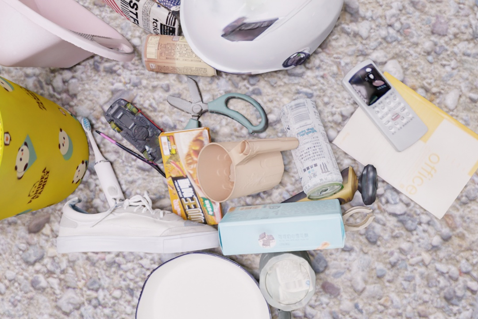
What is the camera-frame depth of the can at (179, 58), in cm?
64.2
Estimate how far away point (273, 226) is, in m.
0.560
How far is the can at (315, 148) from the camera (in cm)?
60.5
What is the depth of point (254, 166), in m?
0.542
